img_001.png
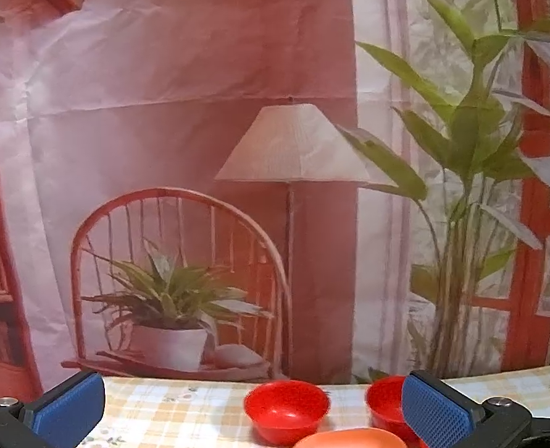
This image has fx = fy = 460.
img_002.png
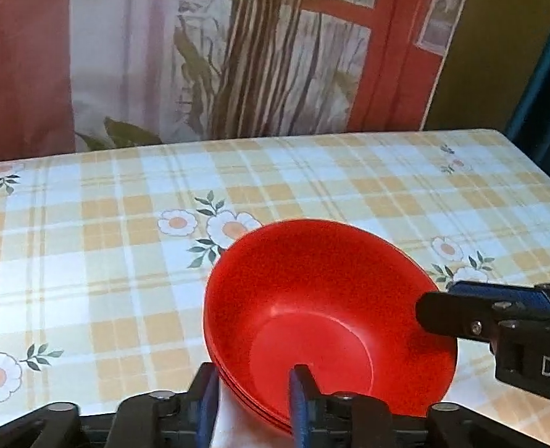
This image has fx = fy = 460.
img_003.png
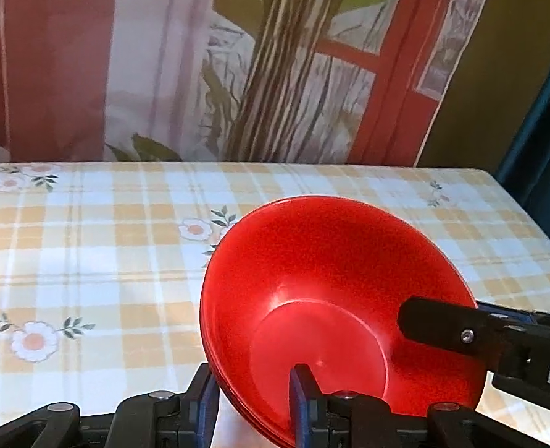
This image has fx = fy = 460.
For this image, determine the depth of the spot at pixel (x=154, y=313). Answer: 27.6 cm
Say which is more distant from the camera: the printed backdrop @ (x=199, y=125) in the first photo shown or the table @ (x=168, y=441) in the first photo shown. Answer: The printed backdrop
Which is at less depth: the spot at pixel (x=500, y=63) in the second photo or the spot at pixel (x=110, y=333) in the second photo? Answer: The spot at pixel (x=110, y=333) in the second photo
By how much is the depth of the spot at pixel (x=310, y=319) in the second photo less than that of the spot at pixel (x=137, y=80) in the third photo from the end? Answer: 45.4 cm
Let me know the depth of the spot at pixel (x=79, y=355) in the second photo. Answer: 20.8 cm
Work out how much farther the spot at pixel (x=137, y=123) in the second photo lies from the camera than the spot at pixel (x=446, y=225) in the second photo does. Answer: 7.6 cm
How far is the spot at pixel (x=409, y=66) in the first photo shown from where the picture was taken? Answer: 63.9 cm
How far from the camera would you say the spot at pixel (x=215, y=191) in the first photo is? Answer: 71.1 cm
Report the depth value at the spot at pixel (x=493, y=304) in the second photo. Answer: 16.1 cm
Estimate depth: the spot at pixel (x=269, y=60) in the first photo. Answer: 65.5 cm
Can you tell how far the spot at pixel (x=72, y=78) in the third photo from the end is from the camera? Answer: 68.1 cm
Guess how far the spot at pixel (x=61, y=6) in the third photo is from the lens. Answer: 35.0 cm
